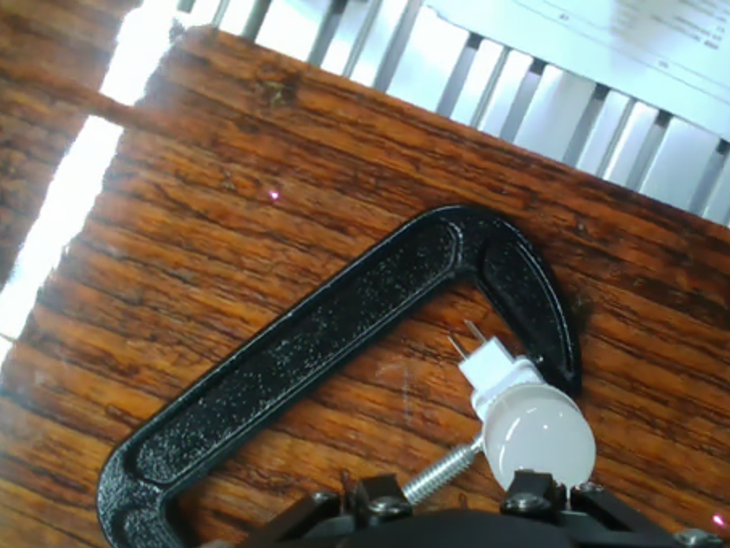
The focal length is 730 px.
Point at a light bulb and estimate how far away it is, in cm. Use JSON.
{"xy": [539, 437], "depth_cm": 32.4}
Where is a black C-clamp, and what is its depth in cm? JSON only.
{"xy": [456, 244], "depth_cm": 41.0}
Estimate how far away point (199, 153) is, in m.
0.42
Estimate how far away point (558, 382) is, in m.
0.41
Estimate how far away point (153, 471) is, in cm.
41.3
